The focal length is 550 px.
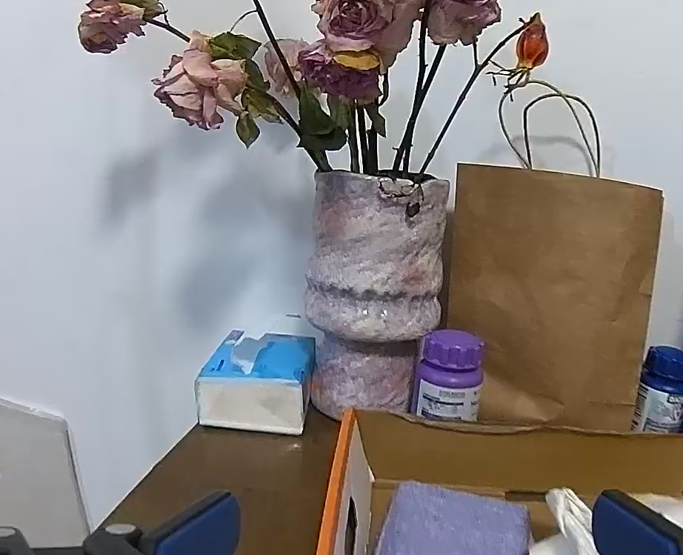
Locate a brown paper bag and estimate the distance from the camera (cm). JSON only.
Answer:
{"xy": [555, 287], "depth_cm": 48.9}

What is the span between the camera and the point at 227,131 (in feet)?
2.052

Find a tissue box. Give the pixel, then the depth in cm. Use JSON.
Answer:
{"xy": [258, 384], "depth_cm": 49.4}

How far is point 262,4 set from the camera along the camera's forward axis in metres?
0.583

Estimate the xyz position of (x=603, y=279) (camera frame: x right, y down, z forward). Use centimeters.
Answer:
(24.1, -0.3, 47.3)

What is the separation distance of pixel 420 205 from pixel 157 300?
0.391 metres

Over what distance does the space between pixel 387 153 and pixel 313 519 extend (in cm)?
32.7

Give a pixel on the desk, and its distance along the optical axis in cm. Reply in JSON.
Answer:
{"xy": [244, 480], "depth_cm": 42.8}

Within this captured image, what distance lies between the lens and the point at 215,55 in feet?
1.308

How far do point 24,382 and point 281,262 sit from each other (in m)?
0.520

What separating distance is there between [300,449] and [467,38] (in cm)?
37.1

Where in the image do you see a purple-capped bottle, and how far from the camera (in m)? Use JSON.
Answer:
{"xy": [449, 376], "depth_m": 0.479}

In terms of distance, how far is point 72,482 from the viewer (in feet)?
2.662

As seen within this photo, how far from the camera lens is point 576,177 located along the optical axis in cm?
47.0

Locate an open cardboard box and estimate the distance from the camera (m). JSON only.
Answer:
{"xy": [340, 510], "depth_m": 0.299}

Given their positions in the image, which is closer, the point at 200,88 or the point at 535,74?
the point at 200,88

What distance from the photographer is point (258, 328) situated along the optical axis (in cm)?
61.9

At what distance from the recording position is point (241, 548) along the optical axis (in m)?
0.345

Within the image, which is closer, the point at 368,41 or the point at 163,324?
the point at 368,41

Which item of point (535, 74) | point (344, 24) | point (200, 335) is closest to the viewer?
point (344, 24)

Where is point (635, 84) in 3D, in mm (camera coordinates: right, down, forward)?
(296, -213, 496)

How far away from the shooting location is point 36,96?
0.687 m
